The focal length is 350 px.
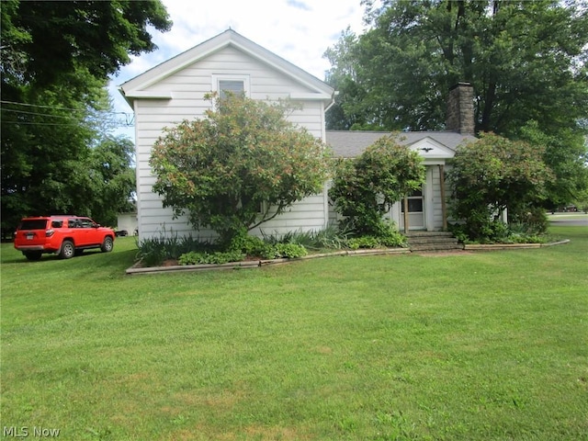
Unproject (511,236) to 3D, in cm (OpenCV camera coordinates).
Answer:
(674, 50, 1095)

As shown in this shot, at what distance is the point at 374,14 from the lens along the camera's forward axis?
2241 cm

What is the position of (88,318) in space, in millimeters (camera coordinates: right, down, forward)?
(-2840, 1353, 4879)

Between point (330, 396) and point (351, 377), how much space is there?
359mm

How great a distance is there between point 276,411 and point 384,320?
2.24 meters

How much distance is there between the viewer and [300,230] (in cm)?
1090

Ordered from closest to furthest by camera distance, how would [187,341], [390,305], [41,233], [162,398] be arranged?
[162,398]
[187,341]
[390,305]
[41,233]

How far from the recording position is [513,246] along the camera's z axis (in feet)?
34.2

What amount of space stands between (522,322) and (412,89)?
19.4 m

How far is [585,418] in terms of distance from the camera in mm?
2307

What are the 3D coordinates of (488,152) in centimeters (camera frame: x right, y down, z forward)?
(607, -211, 1102)

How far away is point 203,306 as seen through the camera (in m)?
5.24

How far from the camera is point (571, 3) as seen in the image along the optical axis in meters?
17.7

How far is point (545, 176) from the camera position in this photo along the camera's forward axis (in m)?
10.9

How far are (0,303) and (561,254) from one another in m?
12.3

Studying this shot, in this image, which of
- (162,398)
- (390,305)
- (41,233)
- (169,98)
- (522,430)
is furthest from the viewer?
(41,233)

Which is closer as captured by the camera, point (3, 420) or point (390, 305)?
point (3, 420)

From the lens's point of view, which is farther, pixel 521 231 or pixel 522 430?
pixel 521 231

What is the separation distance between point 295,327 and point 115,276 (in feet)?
18.2

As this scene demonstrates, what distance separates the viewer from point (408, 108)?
73.6 feet

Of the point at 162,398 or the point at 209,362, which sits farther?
the point at 209,362

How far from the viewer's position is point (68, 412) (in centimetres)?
253

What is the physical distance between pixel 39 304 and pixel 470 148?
12.0 metres
